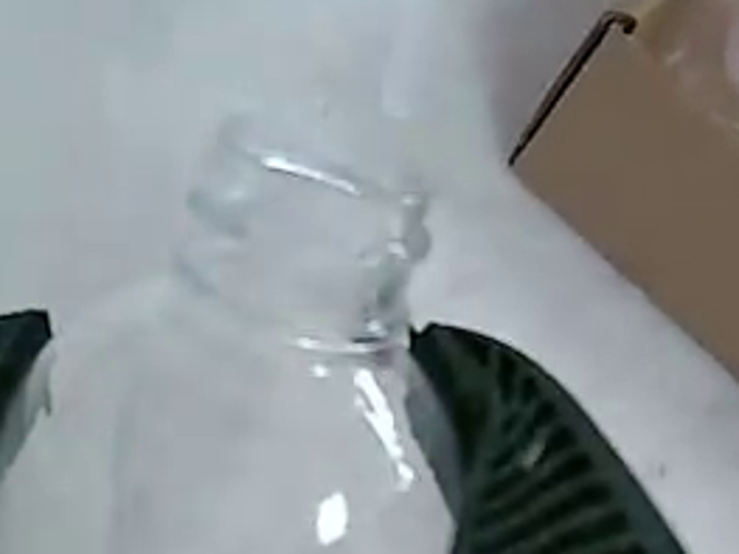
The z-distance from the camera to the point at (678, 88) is 9 in.
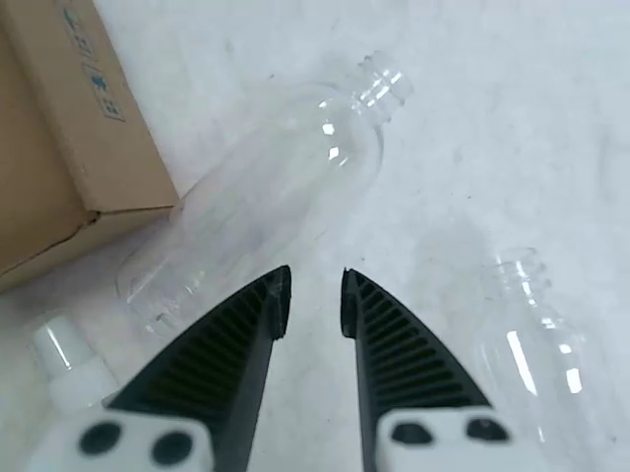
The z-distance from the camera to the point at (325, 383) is 8 in.
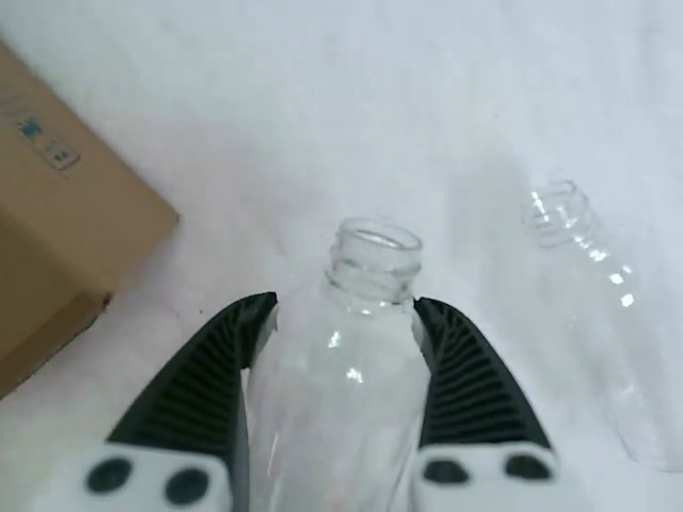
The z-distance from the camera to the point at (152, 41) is 6 in.
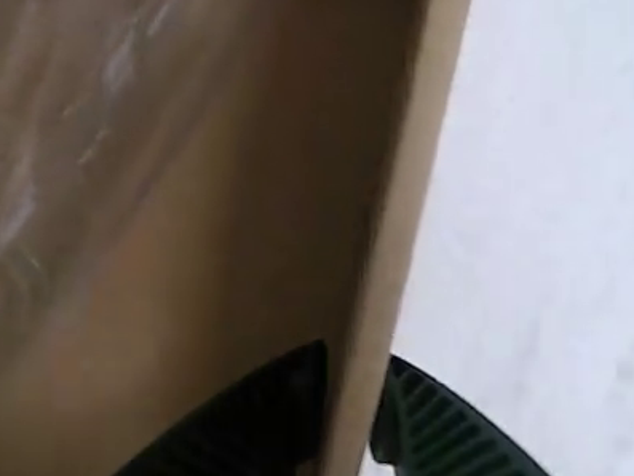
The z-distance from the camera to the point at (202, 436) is 4 in.
